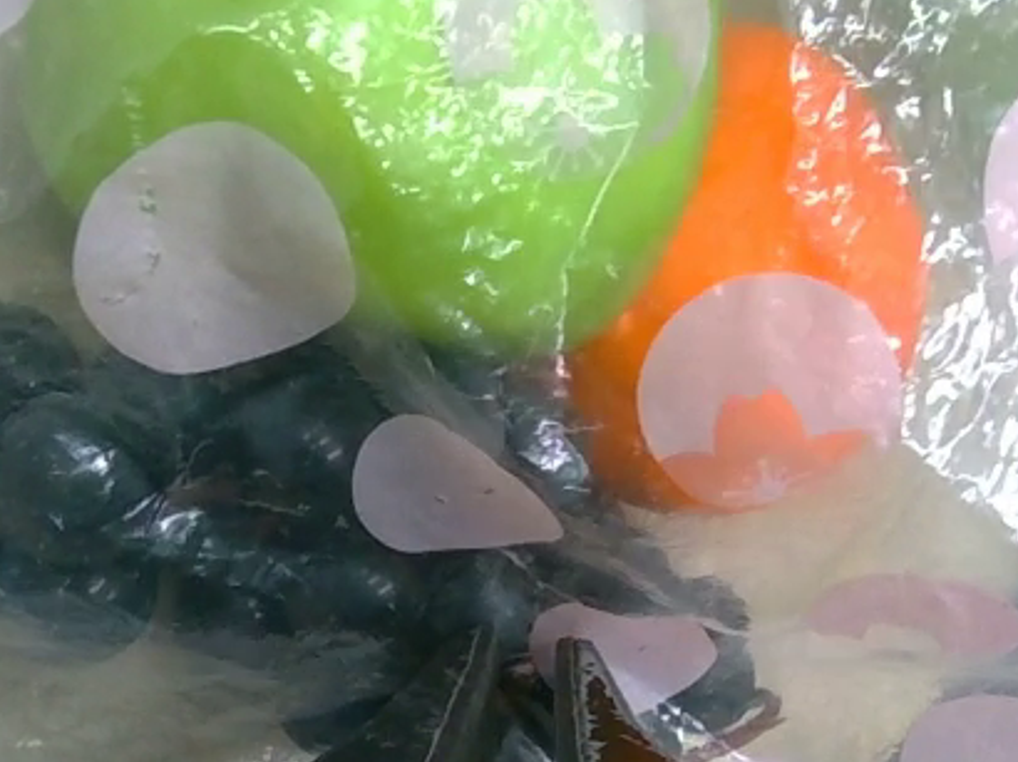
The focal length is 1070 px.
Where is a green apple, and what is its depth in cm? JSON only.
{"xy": [450, 28], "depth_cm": 8.9}
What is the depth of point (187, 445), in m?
0.105
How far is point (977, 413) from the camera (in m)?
0.116
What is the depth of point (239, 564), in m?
0.113
